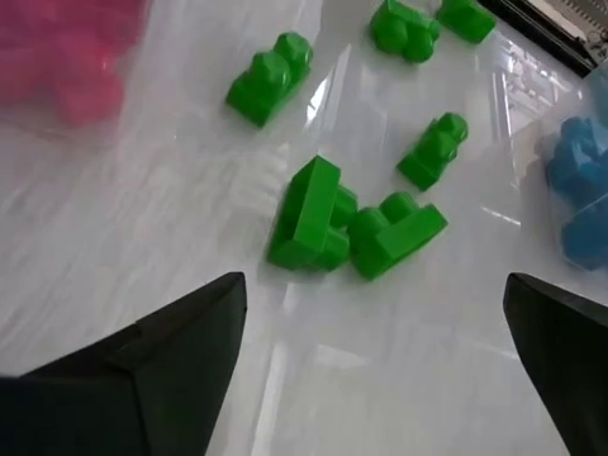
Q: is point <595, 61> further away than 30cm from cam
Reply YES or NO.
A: YES.
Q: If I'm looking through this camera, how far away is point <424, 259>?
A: 29.1cm.
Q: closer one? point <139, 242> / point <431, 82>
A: Point <139, 242>.
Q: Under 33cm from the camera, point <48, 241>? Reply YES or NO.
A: YES.
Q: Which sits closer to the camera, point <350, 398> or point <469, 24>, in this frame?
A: Point <350, 398>.
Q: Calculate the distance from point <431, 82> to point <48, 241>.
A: 35.7cm.
